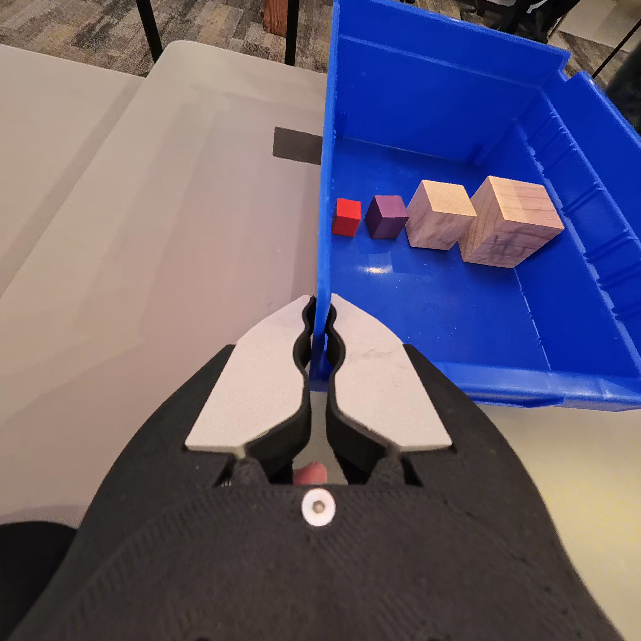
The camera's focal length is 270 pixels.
Compare point <227, 393> with the larger wooden cube at pixel <509, 222>: which one is closer to the camera?
Point <227, 393>.
What's the distance to the purple cube at pixel <385, 216> from the camera position?
21.6 centimeters.
Which one is closer to the lens, the black tape strip at pixel <297, 145> or the grey table at pixel <156, 242>, in this image?
The grey table.
what is distance of the blue bin at pixel <451, 312> to the camera
21.5 centimeters.
What is the depth separation between point <562, 481> and point <547, 40>, the farther of the two?
276.2 centimeters.
How much is the distance from point <237, 243> to the grey table at pixel <156, 242>?
5.8 centimeters.
Could you estimate how far the red cube at pixel <346, 217> is from the camera?
21.5 centimeters.
How far is point <457, 10> from me, looking through this camera?
287.5 centimeters.
